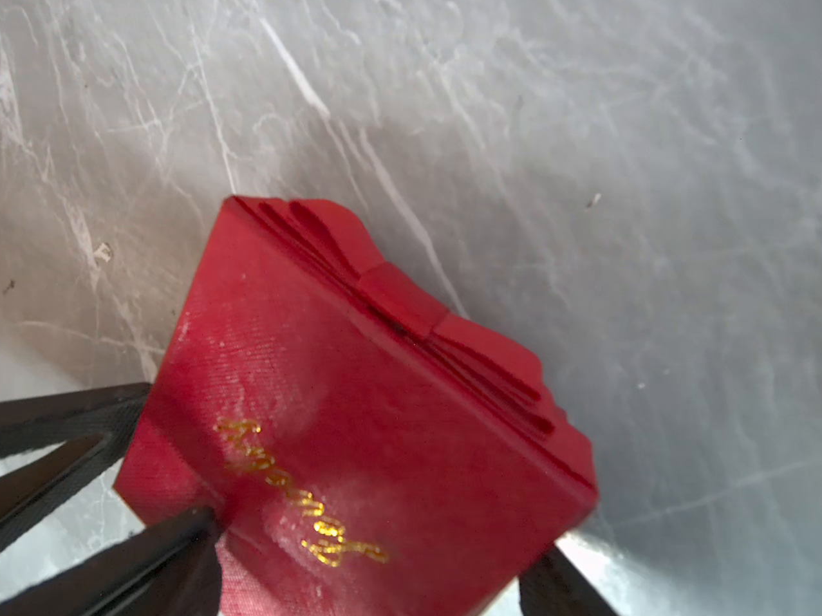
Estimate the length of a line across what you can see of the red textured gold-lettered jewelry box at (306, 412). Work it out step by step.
Physical size ≈ 8.1 cm
Edge pixels: (190, 291), (490, 602)
Apparent size = √((490 − 190)² + (602 − 291)²) = 432 px
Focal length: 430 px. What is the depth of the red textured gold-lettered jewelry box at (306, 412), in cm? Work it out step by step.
Distance = focal length × physical size / apparent size = 430 × 8.1 / 432 = 8.1 cm
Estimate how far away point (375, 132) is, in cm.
11.2
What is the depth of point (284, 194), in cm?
12.4
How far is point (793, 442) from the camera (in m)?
0.090
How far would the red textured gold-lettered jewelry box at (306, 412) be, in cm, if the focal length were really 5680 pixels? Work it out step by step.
Distance = focal length × physical size / apparent size = 5680 × 8.1 / 432 = 106.5 cm
